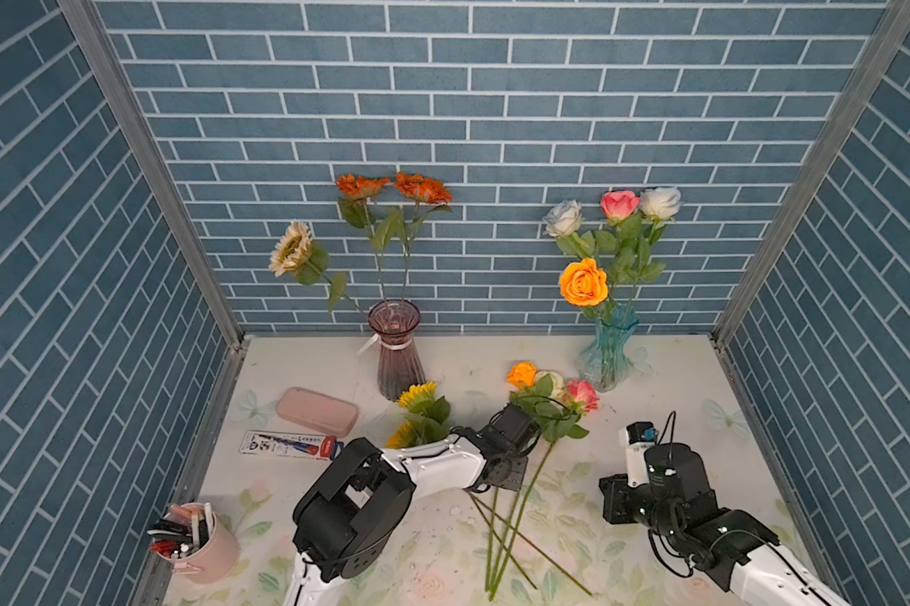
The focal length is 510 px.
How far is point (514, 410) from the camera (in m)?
0.80
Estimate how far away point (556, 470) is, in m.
1.00
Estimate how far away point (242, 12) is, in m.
0.76
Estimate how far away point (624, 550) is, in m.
0.90
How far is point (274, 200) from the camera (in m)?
1.00
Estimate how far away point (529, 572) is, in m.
0.88
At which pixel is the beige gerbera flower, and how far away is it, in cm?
(294, 254), 76.6 cm
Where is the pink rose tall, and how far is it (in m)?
(621, 205), 0.952 m
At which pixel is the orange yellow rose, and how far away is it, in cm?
(582, 282), 82.7 cm
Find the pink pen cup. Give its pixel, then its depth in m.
(204, 545), 0.790 m
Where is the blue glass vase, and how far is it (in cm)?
(605, 362), 108.3 cm
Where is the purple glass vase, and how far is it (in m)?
(396, 320), 1.011 m
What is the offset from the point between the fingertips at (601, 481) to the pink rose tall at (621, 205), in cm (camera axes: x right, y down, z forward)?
6.7, -49.1, 11.3
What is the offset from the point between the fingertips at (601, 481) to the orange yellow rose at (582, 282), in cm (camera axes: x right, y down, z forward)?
-3.5, -32.4, -1.2
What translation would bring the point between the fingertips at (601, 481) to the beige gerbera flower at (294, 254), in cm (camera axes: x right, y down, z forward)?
-47.9, -35.5, -7.3
